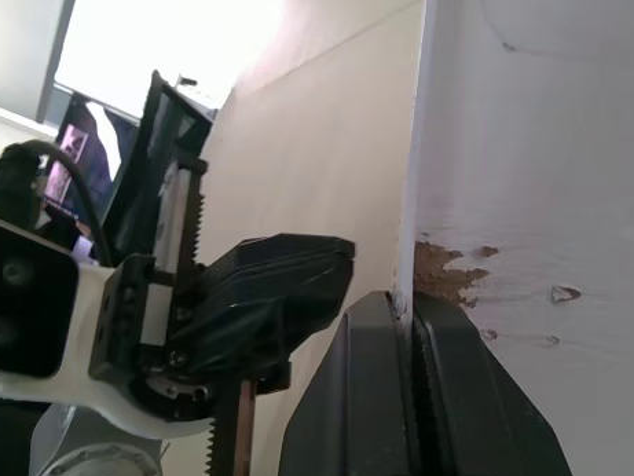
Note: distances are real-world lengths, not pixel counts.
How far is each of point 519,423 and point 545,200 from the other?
0.225ft

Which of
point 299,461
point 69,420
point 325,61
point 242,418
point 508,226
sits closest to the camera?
point 299,461

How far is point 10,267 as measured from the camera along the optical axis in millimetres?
165

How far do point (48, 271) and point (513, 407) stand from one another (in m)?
0.15

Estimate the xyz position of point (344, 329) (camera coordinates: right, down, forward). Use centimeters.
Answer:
(0.4, 1.3, 7.7)

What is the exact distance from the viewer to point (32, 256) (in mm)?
170

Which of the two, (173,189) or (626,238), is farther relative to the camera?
(173,189)

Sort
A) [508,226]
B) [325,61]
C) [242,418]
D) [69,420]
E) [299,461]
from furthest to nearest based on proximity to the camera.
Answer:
[325,61] > [69,420] > [242,418] > [508,226] > [299,461]

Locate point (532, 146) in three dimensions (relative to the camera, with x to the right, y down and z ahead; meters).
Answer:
(0.049, -0.021, 0.122)

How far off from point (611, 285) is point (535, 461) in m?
0.07

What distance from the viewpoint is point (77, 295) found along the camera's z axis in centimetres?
17.7

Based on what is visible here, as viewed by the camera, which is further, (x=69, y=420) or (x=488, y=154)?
(x=69, y=420)

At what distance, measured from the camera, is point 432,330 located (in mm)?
74

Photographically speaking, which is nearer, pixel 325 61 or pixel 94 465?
pixel 94 465

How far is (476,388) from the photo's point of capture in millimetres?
66

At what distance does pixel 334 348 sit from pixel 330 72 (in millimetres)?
374

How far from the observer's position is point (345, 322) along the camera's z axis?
0.256 feet

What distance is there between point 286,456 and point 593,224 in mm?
91

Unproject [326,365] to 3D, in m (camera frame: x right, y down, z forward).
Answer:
(0.001, 0.017, 0.073)

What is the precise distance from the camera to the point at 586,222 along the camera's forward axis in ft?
0.39

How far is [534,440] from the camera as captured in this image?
61 mm

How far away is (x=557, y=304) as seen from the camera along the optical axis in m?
0.11

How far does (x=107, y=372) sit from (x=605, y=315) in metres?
0.14
